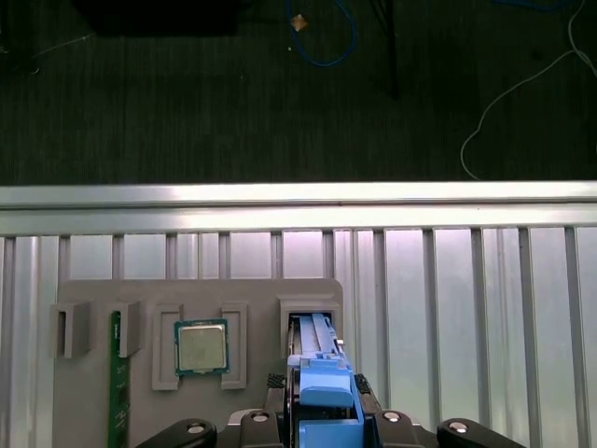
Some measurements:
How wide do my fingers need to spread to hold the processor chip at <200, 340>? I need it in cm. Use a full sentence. Side to side, the width of the processor chip at <200, 340> is about 3.5 centimetres.
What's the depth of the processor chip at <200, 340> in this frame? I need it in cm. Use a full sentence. The distance between the lens and the processor chip at <200, 340> is 25.4 centimetres.
